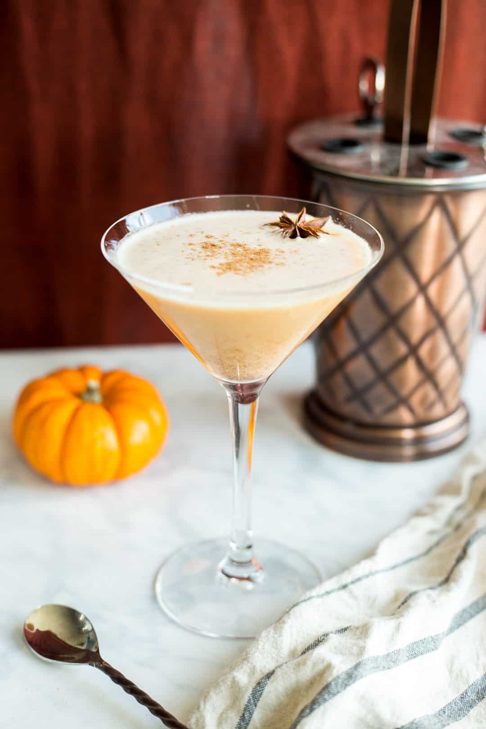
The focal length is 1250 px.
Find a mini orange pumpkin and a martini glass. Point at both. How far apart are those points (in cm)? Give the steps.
Mini orange pumpkin: pixel (89, 425), depth ~ 59.0 cm
Martini glass: pixel (243, 374), depth ~ 51.1 cm
Gap across the image ~ 7.7 cm
Depth gap = 59.0 - 51.1 = 7.9 cm
Straight-line distance = sqrt(gap across the image**2 + depth gap**2) = sqrt(7.7**2 + 7.9**2) = 11.0 cm
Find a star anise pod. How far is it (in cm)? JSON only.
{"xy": [300, 225], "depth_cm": 51.0}
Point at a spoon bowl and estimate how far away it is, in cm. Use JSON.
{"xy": [61, 635], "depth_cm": 50.6}
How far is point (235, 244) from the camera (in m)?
0.505
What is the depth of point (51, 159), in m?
0.682
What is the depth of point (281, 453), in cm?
63.9
